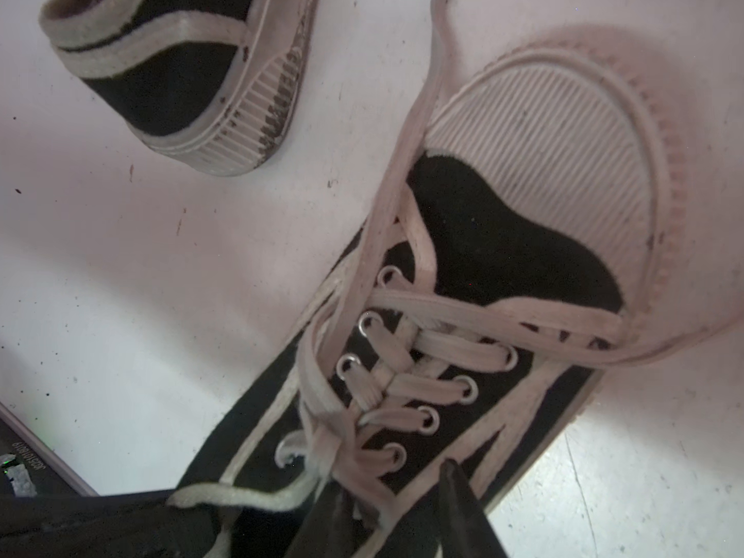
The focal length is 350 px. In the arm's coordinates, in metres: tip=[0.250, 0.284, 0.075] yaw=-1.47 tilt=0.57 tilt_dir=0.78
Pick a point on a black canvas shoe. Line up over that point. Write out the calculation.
Black canvas shoe: pixel (187, 47)
Where the gripper would land: (421, 451)
Offset right in the picture ~ -0.087 m
Offset up in the picture ~ 0.130 m
Picture right, in the arm's axes = (cos(yaw), sin(yaw)) = (cos(-1.47), sin(-1.47)) = (0.101, -0.995)
Picture up, in the arm's axes = (-sin(yaw), cos(yaw)) = (0.995, 0.101)
Move = offset right * picture right + offset up * picture up = -0.087 * (0.101, -0.995) + 0.130 * (0.995, 0.101) = (0.121, 0.100) m
Target = tip + move = (0.250, 0.284) + (0.121, 0.100) = (0.371, 0.384) m
Length of the move = sqrt(0.121**2 + 0.100**2) = 0.157 m
Already lined up (within 0.02 m)? 0.157 >= 0.02, so no
